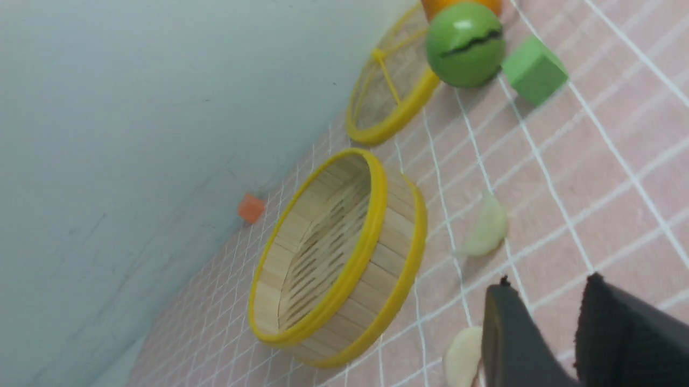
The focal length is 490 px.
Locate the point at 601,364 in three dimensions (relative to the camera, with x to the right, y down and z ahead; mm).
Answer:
(48, 31, 95)

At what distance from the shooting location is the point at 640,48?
0.351 m

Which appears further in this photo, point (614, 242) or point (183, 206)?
point (183, 206)

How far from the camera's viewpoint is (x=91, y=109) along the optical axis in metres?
0.766

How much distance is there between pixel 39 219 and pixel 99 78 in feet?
1.002

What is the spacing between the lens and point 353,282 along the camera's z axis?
416mm

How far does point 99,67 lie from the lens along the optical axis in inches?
28.68

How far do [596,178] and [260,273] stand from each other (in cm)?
38.3

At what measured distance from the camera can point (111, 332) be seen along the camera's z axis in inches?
42.40

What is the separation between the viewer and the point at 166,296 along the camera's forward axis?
1.048 meters

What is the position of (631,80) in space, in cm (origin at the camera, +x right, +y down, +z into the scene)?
(19.5, -8.6, 34.6)

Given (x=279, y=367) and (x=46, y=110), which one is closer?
(x=279, y=367)

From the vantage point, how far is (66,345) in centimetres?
106.5

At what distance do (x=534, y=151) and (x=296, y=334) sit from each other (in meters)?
0.256

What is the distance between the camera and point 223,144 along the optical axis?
0.840 m

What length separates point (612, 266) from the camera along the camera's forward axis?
0.297m

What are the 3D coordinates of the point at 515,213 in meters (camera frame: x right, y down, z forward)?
(0.125, 0.008, 0.381)

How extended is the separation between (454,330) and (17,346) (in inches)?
41.20

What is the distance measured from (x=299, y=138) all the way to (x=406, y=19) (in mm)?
288

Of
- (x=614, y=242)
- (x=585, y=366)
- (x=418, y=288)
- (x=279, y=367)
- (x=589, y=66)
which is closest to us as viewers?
(x=585, y=366)

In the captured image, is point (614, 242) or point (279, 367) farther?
point (279, 367)

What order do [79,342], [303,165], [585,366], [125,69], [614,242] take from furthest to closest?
1. [79,342]
2. [303,165]
3. [125,69]
4. [614,242]
5. [585,366]

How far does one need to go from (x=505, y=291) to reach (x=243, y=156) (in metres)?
0.797
